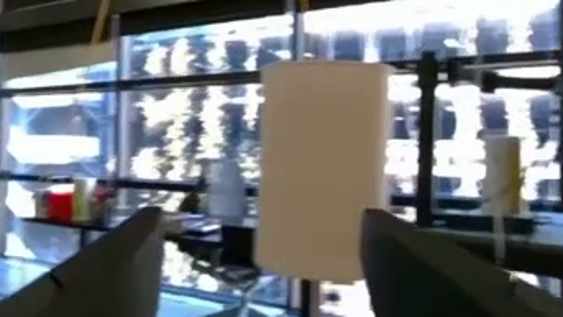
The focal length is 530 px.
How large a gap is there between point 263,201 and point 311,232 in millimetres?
70

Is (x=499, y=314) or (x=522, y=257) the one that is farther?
(x=522, y=257)

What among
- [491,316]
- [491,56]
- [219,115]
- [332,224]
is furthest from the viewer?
[219,115]

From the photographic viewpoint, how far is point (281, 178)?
0.63m

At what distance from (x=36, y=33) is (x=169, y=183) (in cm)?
200.3

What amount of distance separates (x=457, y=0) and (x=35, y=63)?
3.60 meters

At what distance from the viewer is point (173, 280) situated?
3.90 meters

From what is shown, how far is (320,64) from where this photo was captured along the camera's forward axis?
604mm

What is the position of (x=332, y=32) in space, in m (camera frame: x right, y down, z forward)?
(0.327, -0.849, 3.604)

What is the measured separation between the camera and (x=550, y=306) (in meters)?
0.07

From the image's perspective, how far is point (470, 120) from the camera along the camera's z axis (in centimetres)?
308.6

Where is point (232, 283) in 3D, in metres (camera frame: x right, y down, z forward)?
(-0.312, 0.762, 3.274)

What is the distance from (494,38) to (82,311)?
351.4 centimetres

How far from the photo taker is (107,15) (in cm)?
430.2

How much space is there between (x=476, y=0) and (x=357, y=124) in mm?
3007

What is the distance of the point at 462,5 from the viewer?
3292 millimetres

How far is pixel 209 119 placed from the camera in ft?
13.21

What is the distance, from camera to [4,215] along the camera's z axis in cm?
482.2

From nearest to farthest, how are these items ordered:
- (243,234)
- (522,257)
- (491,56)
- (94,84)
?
(522,257) < (243,234) < (491,56) < (94,84)

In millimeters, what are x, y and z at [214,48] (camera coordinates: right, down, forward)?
(-520, -837, 3988)

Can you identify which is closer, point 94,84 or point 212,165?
point 212,165

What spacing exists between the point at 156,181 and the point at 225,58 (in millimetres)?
1129

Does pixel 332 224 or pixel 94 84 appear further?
pixel 94 84
